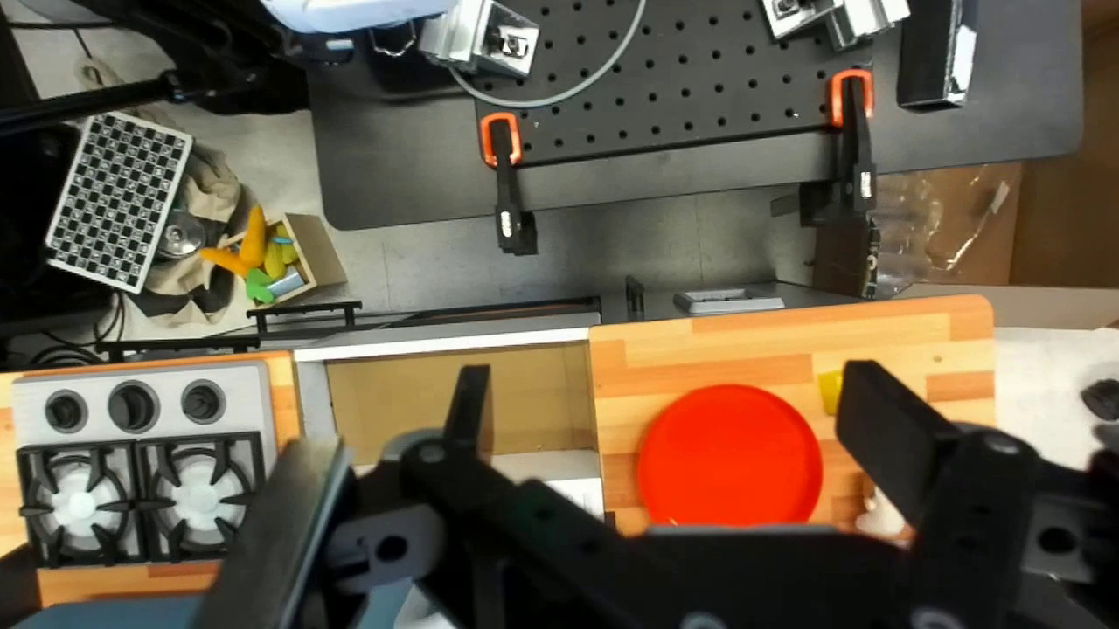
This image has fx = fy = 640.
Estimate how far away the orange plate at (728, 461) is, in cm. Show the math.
Actual size ≈ 18.3 cm
Edge pixels: (639, 455), (820, 455)
Size in the image = 820 − 639 = 181 px
Depth = focal length × actual size / size in the image = 640 × 18.3 / 181 = 64.7 cm
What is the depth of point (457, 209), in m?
0.546
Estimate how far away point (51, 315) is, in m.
1.245
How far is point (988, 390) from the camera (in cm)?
64.1
